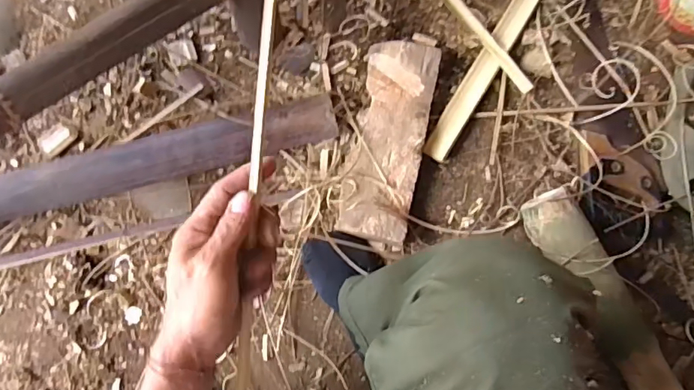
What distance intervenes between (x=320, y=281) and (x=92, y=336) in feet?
1.114

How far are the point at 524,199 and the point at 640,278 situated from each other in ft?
0.670

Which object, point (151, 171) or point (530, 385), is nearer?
point (530, 385)

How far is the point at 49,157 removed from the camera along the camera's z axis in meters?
0.753

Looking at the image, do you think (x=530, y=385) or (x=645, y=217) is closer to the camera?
(x=530, y=385)

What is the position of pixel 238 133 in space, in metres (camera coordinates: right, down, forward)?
(-0.155, -0.087, 0.712)

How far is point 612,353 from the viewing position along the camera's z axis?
2.221ft

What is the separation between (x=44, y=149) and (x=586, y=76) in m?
0.835

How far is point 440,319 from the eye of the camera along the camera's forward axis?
28.5 centimetres

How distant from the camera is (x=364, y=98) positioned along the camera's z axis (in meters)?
0.774

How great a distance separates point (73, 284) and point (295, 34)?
50.0 cm

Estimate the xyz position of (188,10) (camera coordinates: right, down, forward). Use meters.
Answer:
(-0.191, -0.221, 0.604)

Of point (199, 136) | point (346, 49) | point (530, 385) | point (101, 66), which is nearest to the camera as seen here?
point (530, 385)

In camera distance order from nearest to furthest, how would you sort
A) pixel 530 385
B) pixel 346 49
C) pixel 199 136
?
pixel 530 385 < pixel 199 136 < pixel 346 49

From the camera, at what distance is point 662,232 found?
746mm

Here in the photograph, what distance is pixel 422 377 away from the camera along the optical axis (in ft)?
0.995

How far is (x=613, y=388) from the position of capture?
0.701m

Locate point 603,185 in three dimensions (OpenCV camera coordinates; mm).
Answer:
(373, -13, 725)

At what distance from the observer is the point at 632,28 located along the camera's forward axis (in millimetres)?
793

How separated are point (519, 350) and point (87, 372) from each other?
0.654 metres

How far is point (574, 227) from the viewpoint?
66.9 cm

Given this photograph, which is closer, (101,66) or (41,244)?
(101,66)

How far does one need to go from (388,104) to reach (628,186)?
0.367m
